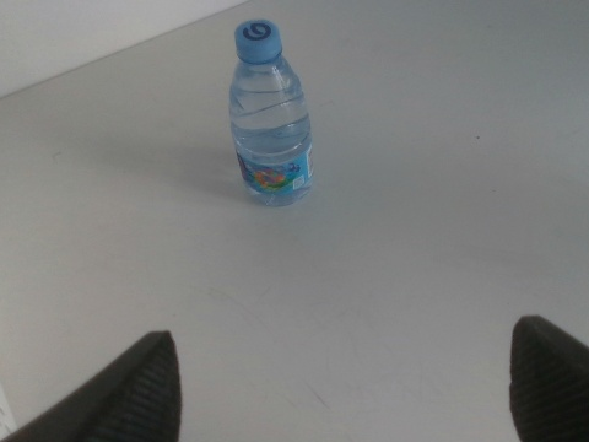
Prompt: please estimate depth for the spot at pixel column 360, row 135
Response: 54.2 cm

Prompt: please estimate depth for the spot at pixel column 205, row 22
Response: 68.8 cm

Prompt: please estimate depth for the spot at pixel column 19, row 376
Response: 40.7 cm

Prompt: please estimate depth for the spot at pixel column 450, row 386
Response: 37.1 cm

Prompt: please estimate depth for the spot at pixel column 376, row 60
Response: 61.3 cm

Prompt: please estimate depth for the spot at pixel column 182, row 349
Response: 40.7 cm

